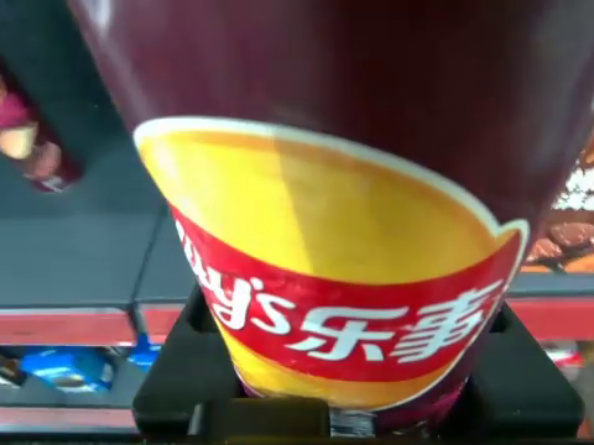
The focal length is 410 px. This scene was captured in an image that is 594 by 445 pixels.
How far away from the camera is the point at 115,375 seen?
2.648 feet

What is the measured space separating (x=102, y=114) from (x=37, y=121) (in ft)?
0.449

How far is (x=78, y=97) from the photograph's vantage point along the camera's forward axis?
1.960 feet

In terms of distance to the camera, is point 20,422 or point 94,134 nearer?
point 94,134

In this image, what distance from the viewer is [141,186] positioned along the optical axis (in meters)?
0.528

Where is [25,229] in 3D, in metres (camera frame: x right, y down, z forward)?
(-0.338, 0.008, 0.514)

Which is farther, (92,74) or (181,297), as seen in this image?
(92,74)

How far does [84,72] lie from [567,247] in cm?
61.4

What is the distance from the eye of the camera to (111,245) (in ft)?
1.554

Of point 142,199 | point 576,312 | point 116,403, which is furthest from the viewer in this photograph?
point 116,403

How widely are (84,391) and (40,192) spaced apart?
0.434 metres

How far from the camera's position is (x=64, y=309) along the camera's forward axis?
0.437 meters

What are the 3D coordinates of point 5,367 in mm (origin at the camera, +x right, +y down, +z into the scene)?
(-553, 277, 785)

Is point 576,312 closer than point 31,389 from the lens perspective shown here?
Yes

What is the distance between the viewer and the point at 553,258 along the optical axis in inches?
13.97

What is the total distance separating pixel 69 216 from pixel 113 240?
83 mm

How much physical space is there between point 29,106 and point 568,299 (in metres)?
0.594

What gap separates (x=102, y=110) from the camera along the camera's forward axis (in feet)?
2.002

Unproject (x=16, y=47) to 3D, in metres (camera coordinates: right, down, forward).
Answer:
(-0.376, -0.235, 0.553)

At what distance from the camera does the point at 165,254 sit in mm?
452

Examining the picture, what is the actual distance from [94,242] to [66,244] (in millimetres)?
37

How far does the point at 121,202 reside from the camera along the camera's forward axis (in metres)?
0.517

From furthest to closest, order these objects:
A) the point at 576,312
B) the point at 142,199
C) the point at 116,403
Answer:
the point at 116,403
the point at 142,199
the point at 576,312
